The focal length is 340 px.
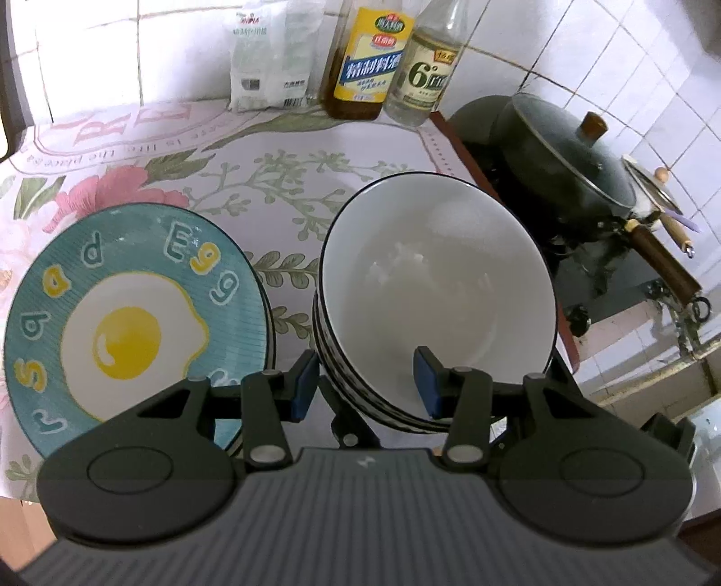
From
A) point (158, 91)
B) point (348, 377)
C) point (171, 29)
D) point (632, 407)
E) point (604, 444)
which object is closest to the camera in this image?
point (604, 444)

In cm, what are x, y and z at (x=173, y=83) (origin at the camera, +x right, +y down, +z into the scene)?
(-24.9, -25.9, 33.7)

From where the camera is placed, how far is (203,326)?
0.21 m

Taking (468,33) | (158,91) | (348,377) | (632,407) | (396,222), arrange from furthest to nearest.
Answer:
(632,407) → (468,33) → (158,91) → (396,222) → (348,377)

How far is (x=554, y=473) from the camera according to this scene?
0.05m

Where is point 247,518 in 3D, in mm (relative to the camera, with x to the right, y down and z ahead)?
(-19, 38, 42)

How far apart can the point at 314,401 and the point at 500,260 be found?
15.3 centimetres

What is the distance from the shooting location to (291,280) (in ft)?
0.89

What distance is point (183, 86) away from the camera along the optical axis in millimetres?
347

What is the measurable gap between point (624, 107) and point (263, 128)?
0.85 meters

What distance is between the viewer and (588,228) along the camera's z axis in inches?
15.10

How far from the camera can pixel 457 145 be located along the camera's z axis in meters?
0.47

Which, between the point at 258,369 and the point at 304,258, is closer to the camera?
the point at 258,369

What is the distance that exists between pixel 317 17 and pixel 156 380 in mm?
407

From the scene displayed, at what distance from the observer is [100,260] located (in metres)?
0.20

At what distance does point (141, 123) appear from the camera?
320mm

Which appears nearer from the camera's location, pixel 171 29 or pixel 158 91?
pixel 171 29

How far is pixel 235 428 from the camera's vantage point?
0.16 meters

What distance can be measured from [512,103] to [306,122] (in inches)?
11.46

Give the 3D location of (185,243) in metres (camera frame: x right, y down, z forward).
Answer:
(-0.129, -0.026, 0.221)

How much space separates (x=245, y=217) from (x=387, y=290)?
172 mm

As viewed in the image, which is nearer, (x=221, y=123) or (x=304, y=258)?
(x=304, y=258)

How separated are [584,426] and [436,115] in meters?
0.54
